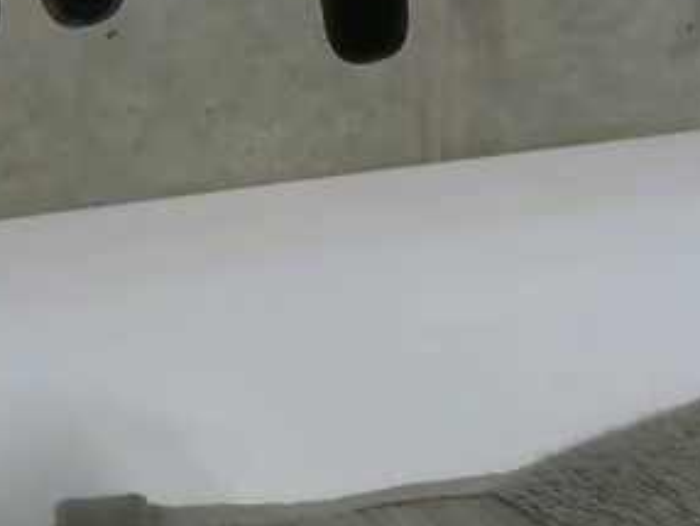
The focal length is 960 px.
Seen from the camera, point (644, 89) lies at a depth of 0.711 m.
The depth of point (387, 170) is 0.640 m.
From the viewpoint of this photo, point (123, 79) is 0.567 m away.
Point (622, 96) has a depth from the camera of 0.706 m.
The segment joining point (387, 170) and point (123, 79) has a length of 0.180 m.
Measured in 3D, the distance from point (297, 47) to point (622, 96) is 0.256 m.
